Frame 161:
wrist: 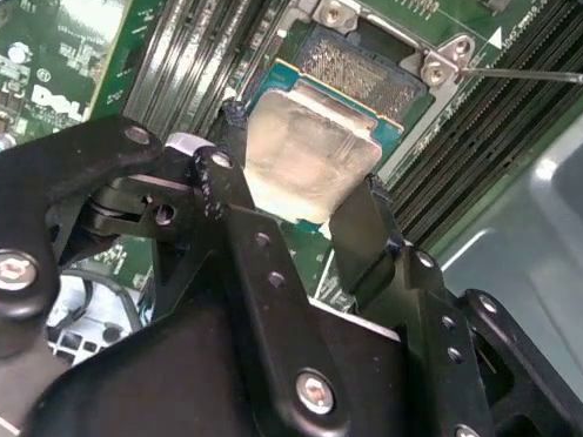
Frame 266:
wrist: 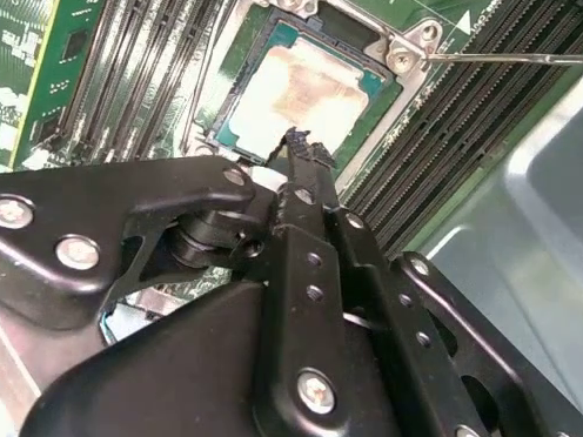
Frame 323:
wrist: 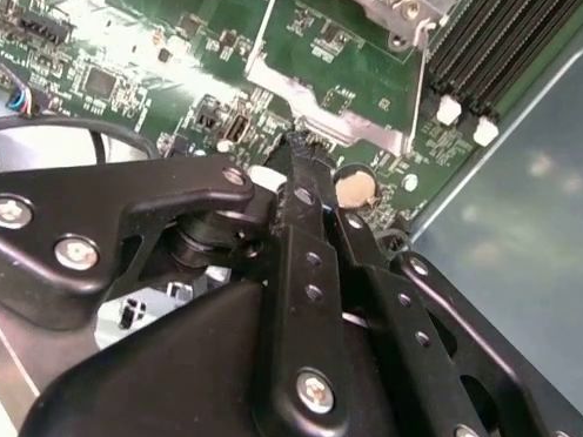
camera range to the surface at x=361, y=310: 3.9 inches
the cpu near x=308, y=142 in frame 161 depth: 5.6 inches
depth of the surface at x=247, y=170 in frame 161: 5.8 inches
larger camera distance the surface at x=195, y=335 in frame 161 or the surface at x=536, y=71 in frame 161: The surface at x=536, y=71 in frame 161
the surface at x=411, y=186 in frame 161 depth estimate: 8.4 inches
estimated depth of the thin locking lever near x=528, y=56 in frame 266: 6.6 inches
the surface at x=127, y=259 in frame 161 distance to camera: 9.5 inches
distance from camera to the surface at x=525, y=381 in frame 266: 3.8 inches
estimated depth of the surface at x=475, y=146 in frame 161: 7.9 inches
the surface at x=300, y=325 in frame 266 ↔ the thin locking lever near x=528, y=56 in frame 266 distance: 5.8 inches
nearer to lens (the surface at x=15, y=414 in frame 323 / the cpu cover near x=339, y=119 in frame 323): The surface at x=15, y=414 in frame 323
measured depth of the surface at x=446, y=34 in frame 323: 7.3 inches
